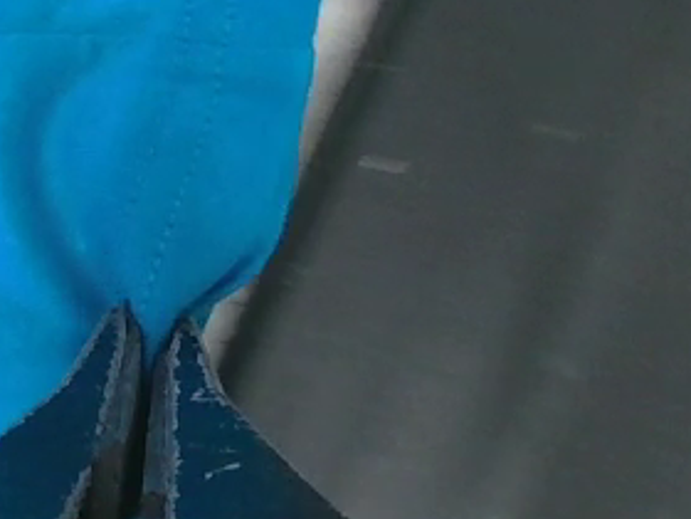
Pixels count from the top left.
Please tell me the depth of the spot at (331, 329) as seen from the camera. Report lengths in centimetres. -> 18.8 cm from the camera.
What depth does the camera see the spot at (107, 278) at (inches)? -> The camera is 6.0 in from the spot at (107, 278).
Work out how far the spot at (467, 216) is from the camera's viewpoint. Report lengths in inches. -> I'd estimate 7.7 in.
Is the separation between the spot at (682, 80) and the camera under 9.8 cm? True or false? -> False.
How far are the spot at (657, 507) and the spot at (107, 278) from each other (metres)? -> About 0.129 m.
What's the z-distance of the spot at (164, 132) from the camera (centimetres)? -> It's 15.6 cm away.
